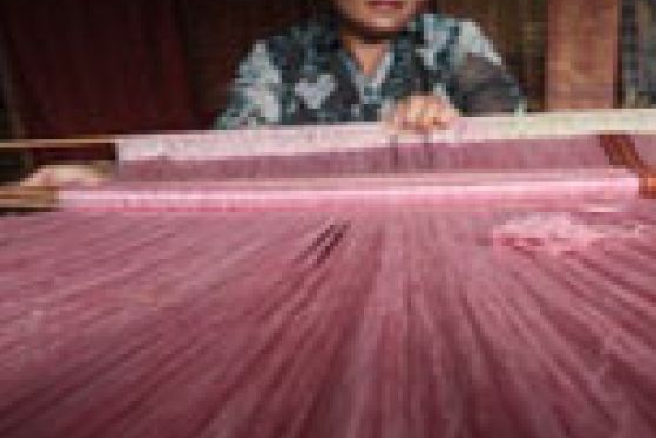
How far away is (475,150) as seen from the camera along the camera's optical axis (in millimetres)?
981

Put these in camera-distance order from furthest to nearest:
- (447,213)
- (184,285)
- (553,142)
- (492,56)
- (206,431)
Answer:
(492,56), (553,142), (447,213), (184,285), (206,431)

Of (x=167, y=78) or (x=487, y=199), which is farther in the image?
(x=167, y=78)

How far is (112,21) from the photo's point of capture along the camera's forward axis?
11.3 feet

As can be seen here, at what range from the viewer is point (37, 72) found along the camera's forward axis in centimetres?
348

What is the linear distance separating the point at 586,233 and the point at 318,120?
1412mm

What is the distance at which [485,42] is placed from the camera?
1.96 meters

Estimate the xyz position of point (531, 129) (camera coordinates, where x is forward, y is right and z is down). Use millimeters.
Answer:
(994, 318, -136)

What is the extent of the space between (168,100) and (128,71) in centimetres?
22

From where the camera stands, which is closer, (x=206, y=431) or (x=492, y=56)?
(x=206, y=431)

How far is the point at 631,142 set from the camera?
3.11ft

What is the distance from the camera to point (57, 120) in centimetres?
350

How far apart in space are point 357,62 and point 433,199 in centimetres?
128

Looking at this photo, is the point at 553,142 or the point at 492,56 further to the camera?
the point at 492,56

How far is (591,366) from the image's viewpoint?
26cm

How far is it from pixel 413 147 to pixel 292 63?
106 cm

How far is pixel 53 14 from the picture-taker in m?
3.48

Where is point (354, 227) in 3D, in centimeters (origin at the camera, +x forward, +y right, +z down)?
(67, 3, 1)

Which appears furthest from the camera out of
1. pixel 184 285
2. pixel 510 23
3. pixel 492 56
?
pixel 510 23

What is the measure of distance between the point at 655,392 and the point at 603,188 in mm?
581

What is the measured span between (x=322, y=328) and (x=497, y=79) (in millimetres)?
1557

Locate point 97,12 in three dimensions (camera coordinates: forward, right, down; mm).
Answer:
(3439, -1089, -970)

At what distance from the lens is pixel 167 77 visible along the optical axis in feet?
11.2
